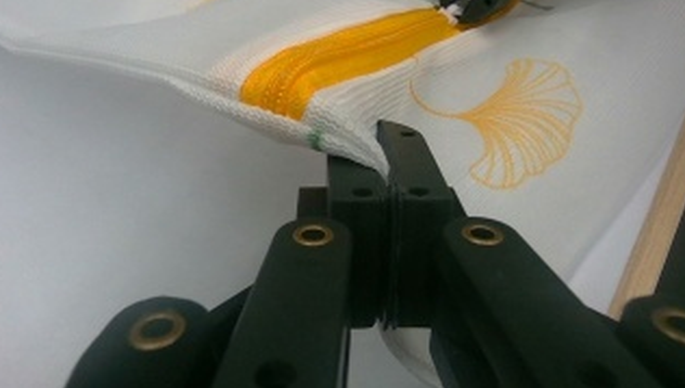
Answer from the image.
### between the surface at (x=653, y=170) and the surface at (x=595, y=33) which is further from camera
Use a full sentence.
Of the surface at (x=653, y=170) and the surface at (x=595, y=33), the camera is farther from the surface at (x=595, y=33).

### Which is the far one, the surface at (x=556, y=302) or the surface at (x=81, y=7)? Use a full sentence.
Between the surface at (x=81, y=7) and the surface at (x=556, y=302), the one that lies farther from the camera is the surface at (x=81, y=7).

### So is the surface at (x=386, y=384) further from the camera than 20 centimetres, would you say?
No

